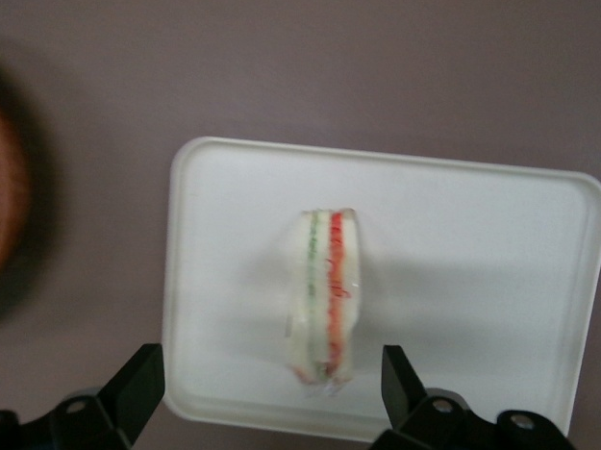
Between the point at (177, 440) and the sandwich at (325, 301), the one that comes first in depth is the sandwich at (325, 301).
Looking through the camera, the brown tabletop at (282, 62) is about 32.7 cm away.
As far as I can tell, the point at (377, 406) is 34.9 cm from the camera.
Looking through the camera, the tray at (474, 254) is about 32.9 cm away.
The straight-line distance between the brown tabletop at (282, 62) and the tray at (474, 254) is 24.0 cm.
Measured from the camera, the point at (435, 100) is 32.0 cm away.
The point at (377, 406) and the sandwich at (325, 301) sit about 14.1 cm from each other.
The camera sees the point at (106, 236) at a depth of 35.2 cm.
